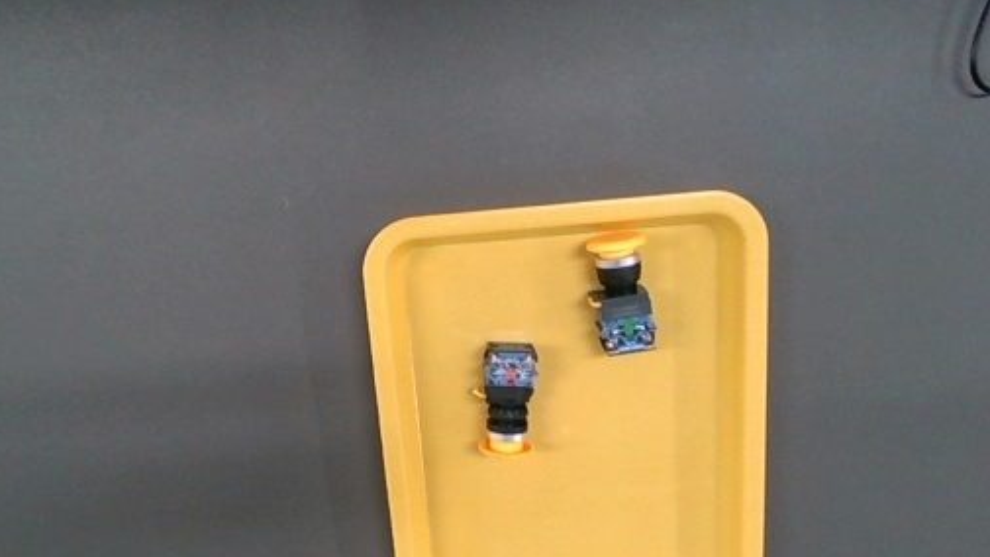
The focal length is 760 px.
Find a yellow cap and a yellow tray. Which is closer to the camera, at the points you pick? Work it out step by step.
Yellow cap: pixel (614, 246), depth ≈ 49.4 cm
Yellow tray: pixel (636, 487), depth ≈ 56.5 cm
Depths: 49.4 < 56.5
Answer: yellow cap
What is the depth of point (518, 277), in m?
0.532
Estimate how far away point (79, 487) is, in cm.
59.8
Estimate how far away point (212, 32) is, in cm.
50.8
